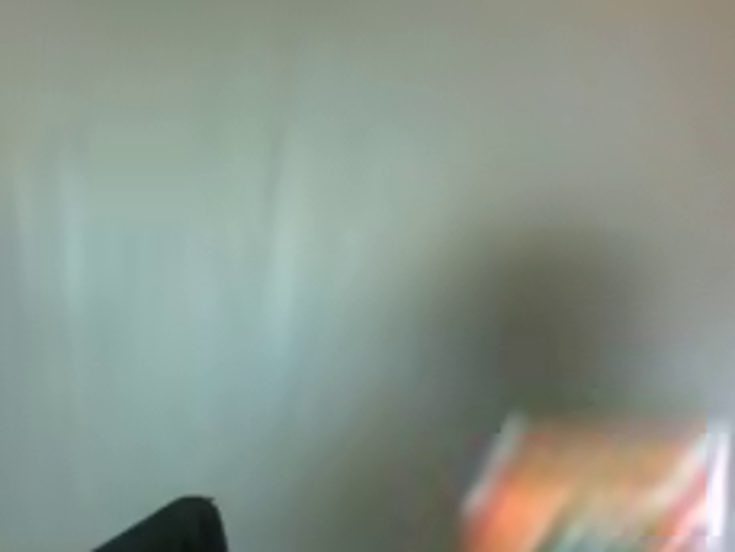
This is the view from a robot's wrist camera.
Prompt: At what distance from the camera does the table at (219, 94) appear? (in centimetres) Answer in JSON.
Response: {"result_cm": 19.5}

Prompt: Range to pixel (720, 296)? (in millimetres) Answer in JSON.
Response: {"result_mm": 186}

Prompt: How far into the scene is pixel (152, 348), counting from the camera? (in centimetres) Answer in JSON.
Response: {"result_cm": 19.4}

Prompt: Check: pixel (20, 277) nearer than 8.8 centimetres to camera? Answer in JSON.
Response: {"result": false}

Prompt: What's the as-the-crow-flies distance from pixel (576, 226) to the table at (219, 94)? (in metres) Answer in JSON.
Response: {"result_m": 0.069}

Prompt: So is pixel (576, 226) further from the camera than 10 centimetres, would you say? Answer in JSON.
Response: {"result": true}

